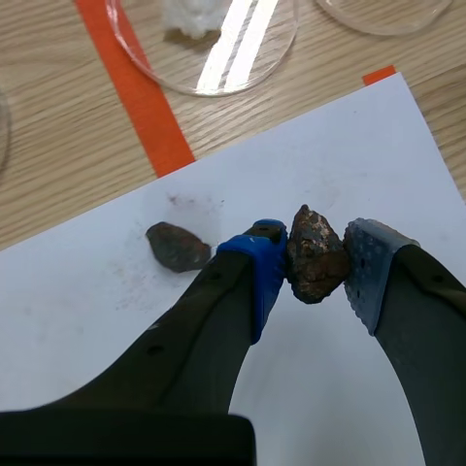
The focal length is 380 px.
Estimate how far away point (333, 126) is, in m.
0.20
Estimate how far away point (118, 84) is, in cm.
18.4
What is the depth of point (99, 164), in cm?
18.1
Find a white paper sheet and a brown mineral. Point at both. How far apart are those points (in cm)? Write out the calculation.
White paper sheet: at (62, 300), depth ~ 17.4 cm
Brown mineral: at (319, 266), depth ~ 13.0 cm
Difference across the image ~ 11.6 cm
Depth difference = 17.4 - 13.0 = 4.4 cm
Distance = sqrt(difference across the image**2 + depth difference**2) = sqrt(11.6**2 + 4.4**2) = 12.4 cm
